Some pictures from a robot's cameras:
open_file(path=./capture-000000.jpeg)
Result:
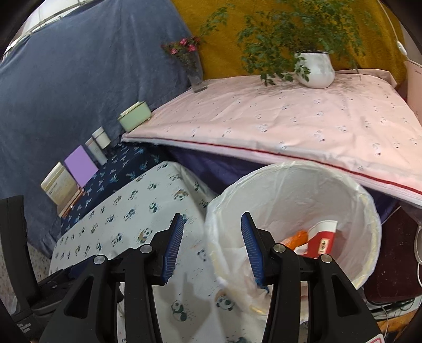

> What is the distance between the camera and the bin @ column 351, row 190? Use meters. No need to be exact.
0.18
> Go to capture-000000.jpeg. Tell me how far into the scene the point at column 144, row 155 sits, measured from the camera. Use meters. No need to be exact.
0.75
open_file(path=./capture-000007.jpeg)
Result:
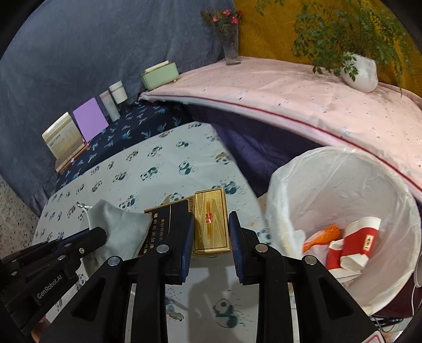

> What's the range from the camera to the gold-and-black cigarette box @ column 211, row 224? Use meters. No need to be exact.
0.12
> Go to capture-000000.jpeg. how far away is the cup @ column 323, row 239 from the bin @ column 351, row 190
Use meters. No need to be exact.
0.09
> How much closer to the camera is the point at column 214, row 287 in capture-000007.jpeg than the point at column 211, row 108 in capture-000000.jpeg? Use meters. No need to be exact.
0.44
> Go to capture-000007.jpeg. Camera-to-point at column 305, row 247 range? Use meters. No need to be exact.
0.28
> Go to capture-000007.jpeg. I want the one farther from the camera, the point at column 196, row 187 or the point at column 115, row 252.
point at column 196, row 187
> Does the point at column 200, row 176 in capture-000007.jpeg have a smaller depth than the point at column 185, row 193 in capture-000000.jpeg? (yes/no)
Yes
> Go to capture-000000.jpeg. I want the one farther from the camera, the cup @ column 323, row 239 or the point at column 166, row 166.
point at column 166, row 166
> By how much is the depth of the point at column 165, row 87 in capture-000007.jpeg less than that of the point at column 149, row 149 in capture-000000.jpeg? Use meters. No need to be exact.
0.10
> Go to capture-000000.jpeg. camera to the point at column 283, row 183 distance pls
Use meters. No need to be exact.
0.29
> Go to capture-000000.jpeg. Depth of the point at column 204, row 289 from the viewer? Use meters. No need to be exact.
0.18
